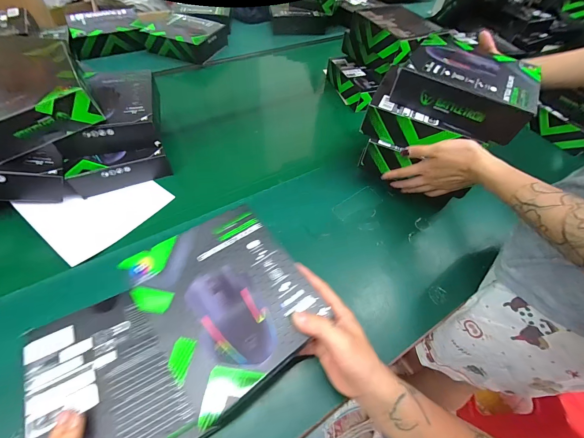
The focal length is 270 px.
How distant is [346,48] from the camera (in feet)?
2.36

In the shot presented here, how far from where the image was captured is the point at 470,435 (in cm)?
28.4

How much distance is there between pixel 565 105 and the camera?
60.6 centimetres

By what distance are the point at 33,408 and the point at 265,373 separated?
23.4cm

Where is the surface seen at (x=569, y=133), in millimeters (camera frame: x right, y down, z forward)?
(653, -200, 611)

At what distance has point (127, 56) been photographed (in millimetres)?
758

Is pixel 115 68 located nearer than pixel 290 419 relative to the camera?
No

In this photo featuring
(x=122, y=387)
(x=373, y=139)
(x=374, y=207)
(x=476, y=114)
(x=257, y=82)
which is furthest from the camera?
(x=257, y=82)

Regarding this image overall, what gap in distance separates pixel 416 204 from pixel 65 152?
25.07 inches

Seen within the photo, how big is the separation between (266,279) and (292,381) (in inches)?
5.65

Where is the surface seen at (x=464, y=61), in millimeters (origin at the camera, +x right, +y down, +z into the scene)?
(260, -238, 395)

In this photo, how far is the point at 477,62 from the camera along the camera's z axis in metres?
0.39

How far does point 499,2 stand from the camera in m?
0.82

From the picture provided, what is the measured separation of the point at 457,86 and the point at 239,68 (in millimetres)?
948

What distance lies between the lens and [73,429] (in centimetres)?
25.0

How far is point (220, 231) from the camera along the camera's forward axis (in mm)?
332

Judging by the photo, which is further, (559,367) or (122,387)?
(559,367)

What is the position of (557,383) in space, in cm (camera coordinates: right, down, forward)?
(34.9, 21.7, 34.4)

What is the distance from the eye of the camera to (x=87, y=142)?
46.0cm

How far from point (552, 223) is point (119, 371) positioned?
1.519 feet

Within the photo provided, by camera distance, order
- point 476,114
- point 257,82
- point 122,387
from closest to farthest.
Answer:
1. point 122,387
2. point 476,114
3. point 257,82

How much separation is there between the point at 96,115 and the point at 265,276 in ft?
1.23

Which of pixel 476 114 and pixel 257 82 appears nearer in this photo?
pixel 476 114
